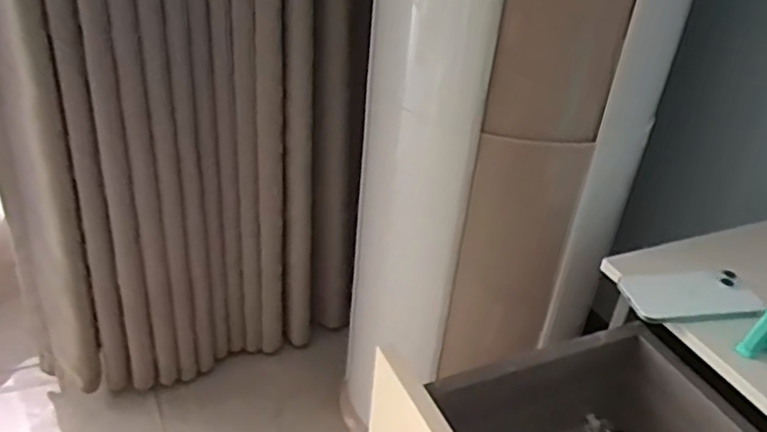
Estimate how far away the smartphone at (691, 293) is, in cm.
70.0
